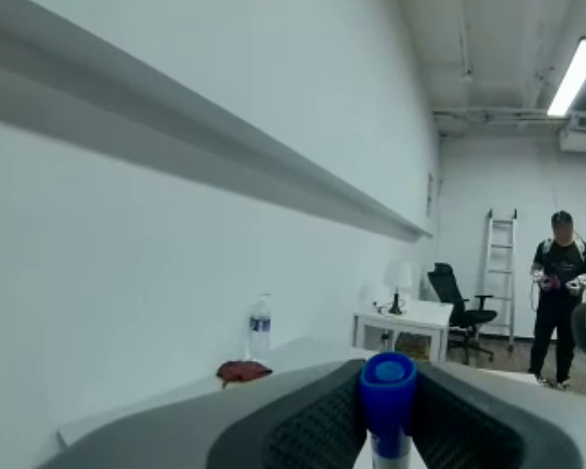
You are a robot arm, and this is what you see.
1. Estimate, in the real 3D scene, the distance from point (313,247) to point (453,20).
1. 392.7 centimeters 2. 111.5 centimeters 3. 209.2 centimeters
3.
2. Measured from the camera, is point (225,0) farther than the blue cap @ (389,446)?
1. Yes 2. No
1.
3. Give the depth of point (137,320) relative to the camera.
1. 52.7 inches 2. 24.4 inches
2.
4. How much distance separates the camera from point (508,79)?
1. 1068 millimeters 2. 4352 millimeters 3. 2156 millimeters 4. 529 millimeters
3.
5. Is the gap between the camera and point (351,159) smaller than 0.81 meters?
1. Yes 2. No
2.
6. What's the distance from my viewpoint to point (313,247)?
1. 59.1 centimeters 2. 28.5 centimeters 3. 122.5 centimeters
3.
